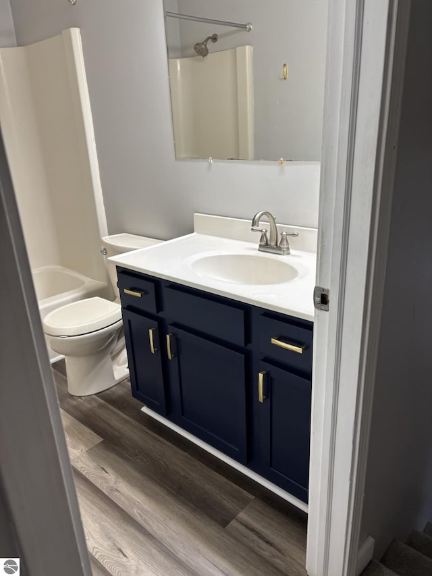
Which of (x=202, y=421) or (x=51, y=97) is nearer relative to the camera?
(x=202, y=421)

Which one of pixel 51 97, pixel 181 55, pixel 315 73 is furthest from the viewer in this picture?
pixel 51 97

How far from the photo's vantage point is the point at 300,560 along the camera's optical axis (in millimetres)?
1500

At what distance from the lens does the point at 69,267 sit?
3.31 metres

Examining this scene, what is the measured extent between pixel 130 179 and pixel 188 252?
2.78 feet

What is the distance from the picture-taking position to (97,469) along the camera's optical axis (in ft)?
6.30

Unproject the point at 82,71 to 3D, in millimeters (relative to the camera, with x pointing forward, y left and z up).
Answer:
(2562, 773, 1253)

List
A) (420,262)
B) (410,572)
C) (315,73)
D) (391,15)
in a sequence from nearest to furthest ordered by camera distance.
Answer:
1. (391,15)
2. (420,262)
3. (410,572)
4. (315,73)

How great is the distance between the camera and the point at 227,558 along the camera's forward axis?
4.96ft

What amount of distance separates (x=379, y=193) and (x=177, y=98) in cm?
153

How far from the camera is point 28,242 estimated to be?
3.24m

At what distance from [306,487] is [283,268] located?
82cm

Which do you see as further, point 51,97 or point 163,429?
point 51,97

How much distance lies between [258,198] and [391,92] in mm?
1151

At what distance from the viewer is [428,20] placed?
3.06ft

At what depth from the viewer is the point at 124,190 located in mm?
2652

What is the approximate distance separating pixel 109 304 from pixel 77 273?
90 centimetres

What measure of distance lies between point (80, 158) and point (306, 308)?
204cm

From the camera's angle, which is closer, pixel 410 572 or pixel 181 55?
pixel 410 572

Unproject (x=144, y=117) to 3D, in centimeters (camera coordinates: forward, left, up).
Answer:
(235, 38, 91)

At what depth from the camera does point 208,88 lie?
2.03 m

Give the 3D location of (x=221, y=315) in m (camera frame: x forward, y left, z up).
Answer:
(1.61, -0.02, -0.10)

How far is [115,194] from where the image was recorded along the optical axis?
8.93ft
